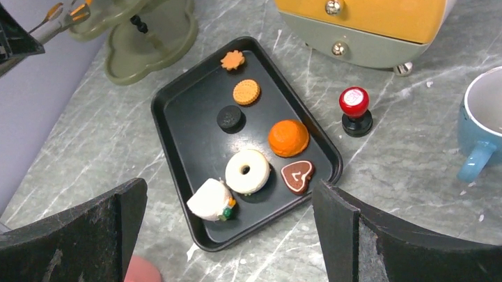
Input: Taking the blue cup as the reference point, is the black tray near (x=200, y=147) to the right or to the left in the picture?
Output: left
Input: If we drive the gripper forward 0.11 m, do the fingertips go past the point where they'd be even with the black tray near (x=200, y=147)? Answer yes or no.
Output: no
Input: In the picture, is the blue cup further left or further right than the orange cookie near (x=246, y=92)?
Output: right
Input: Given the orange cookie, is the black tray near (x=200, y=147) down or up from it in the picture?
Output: down
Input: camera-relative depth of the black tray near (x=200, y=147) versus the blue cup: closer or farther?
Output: farther
